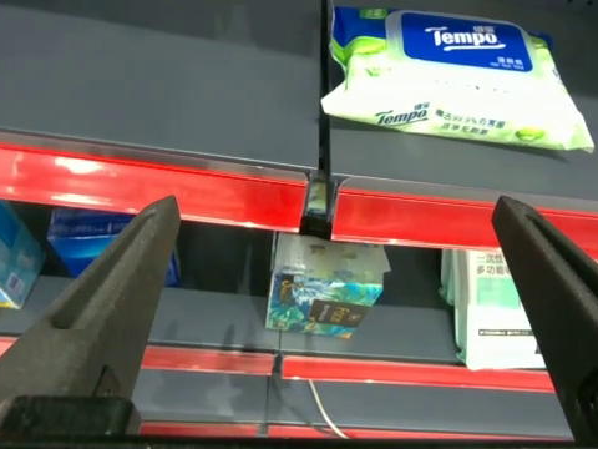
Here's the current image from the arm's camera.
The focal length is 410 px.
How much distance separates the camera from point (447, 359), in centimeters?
62.8 centimeters

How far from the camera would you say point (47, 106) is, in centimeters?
27.7 centimeters

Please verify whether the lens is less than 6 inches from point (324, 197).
No

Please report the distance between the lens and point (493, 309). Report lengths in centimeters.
60.6 centimeters

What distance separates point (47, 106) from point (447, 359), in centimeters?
60.4 centimeters

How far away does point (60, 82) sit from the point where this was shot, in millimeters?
291 millimeters

